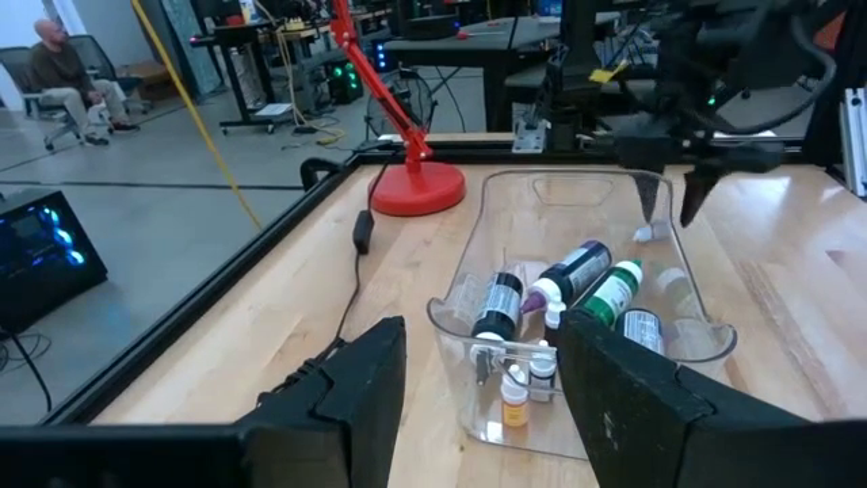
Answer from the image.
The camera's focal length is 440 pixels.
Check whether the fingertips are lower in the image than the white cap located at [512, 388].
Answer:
no
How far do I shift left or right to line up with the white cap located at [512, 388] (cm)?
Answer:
right: 3.6 centimeters
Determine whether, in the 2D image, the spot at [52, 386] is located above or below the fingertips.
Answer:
below
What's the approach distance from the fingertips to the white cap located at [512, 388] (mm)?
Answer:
roughly 128 millimeters
